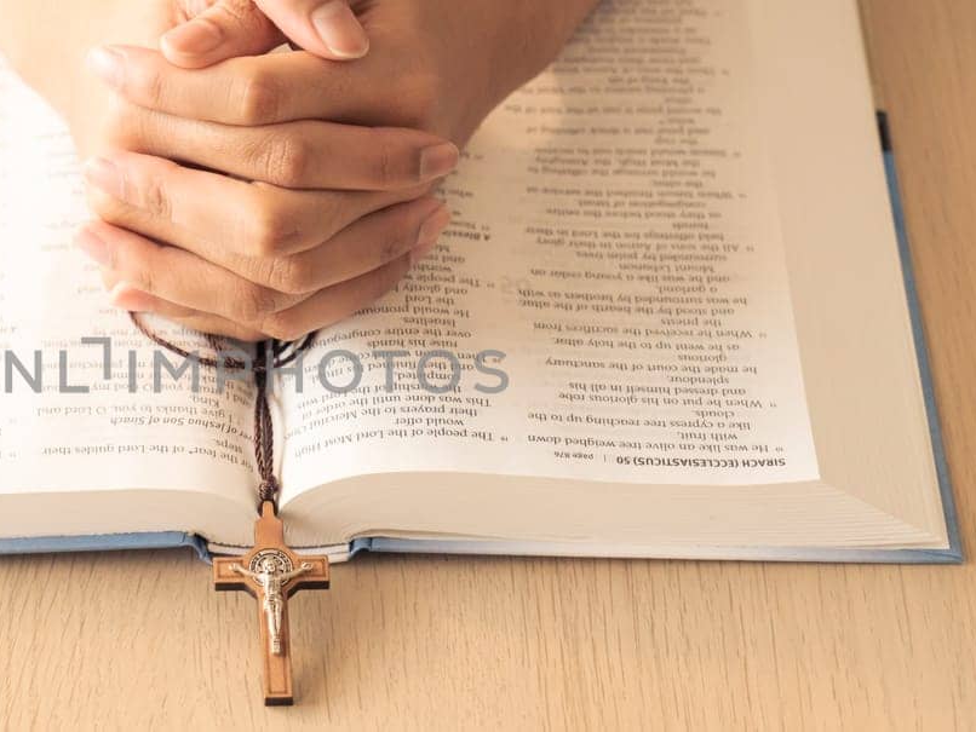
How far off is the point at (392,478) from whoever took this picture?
20.5 in
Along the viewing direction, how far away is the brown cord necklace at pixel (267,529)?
20.8 in
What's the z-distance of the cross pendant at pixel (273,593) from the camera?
20.5 in
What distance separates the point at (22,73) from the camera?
23.3 in
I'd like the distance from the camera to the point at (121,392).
21.3 in
